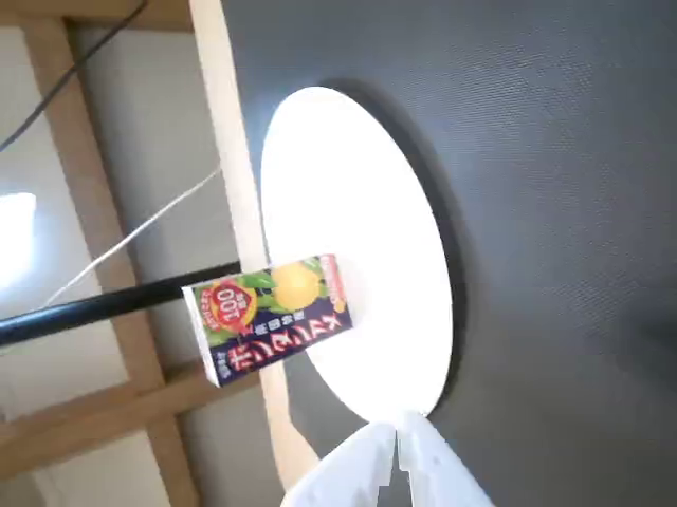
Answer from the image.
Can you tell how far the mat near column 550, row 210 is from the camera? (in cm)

15.5

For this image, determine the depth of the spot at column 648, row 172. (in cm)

12.4

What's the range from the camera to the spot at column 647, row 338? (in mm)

138

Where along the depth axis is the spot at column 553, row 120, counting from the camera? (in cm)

14.4

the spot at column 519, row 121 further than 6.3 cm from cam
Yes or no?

yes

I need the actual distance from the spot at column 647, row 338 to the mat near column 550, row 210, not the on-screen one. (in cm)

4.5

